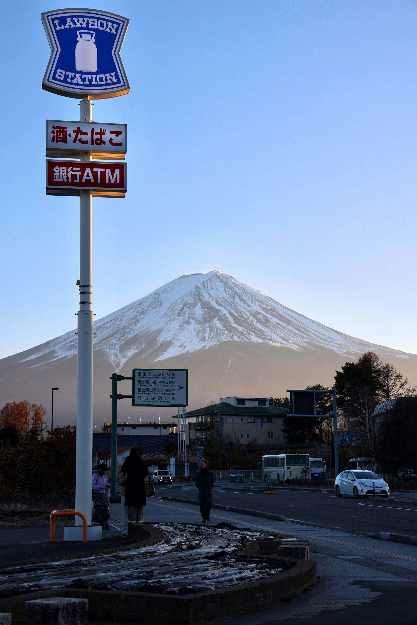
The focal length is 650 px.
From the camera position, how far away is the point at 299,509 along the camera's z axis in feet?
74.4

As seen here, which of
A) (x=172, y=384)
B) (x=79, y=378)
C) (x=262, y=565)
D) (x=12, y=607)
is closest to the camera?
(x=12, y=607)

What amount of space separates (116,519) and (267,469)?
42.5 meters

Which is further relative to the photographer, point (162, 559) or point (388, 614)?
point (162, 559)

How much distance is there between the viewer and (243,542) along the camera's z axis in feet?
30.3

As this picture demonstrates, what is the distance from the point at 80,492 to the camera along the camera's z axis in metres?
11.4

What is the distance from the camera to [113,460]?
25.3 m

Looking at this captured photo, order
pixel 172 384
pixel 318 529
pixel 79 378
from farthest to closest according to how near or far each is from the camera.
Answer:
pixel 172 384 → pixel 318 529 → pixel 79 378

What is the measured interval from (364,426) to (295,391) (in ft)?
101

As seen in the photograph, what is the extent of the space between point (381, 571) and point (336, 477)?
2462 cm

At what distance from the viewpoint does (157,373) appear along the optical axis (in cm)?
2541

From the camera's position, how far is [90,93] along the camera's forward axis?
12953 millimetres

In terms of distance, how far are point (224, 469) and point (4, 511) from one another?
6186 centimetres

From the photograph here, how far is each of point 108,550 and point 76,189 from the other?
22.9 ft

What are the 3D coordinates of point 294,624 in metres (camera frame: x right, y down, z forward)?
(0.69, 2.48, 5.15)

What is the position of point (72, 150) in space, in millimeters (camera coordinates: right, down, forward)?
(-2634, -3141, 12555)

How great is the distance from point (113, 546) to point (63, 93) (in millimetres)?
8632

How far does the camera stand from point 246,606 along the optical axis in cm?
556

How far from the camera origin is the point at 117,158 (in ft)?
42.4

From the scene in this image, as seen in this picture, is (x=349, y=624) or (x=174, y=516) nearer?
(x=349, y=624)

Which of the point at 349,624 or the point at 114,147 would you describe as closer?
the point at 349,624

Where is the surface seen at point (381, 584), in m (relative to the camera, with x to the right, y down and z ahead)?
(2.00, 3.14, 7.48)

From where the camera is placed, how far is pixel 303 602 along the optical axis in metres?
6.16
